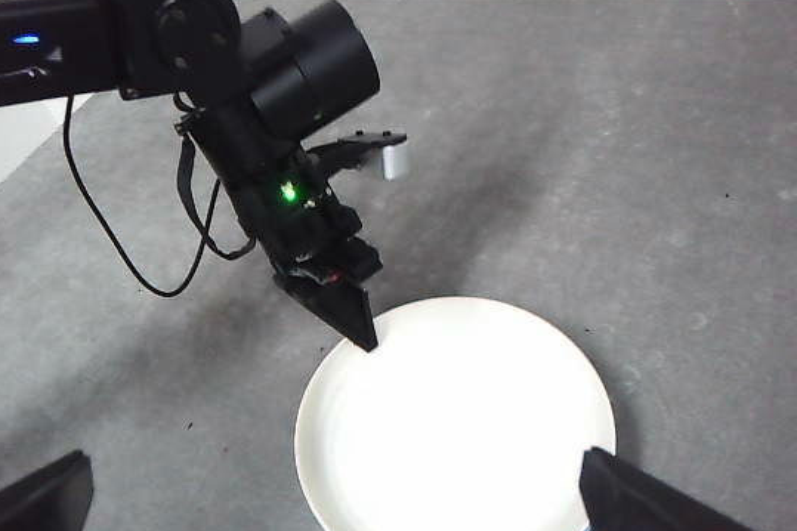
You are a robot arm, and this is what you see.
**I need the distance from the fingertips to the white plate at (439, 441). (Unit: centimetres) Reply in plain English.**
Estimated at 35.2 cm.

